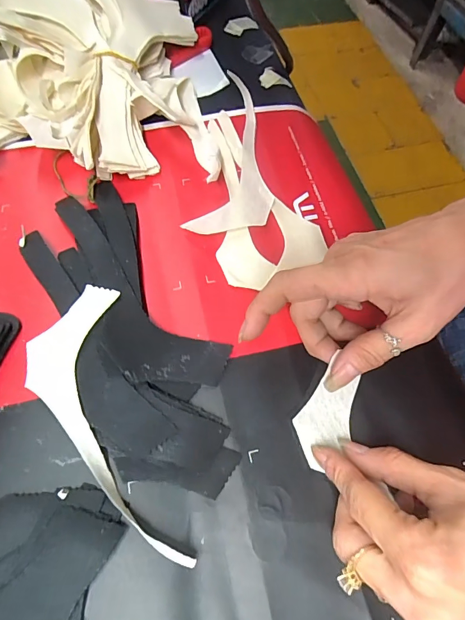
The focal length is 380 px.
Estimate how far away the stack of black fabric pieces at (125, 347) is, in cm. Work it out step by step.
Edge pixels: (95, 189), (216, 498)
Physical size: about 22.0 cm
Size in pixels = sqrt((216 - 95)^2 + (498 - 189)^2) = 332 px
Depth = focal length * physical size / size in pixels = 380 * 22.0 / 332 = 25.2 cm
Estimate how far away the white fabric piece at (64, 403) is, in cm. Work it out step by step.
Edge pixels: (92, 285), (171, 561)
Physical size: about 16.8 cm
Size in pixels = sqrt((171 - 92)^2 + (561 - 285)^2) = 287 px
Depth = focal length * physical size / size in pixels = 380 * 16.8 / 287 = 22.2 cm
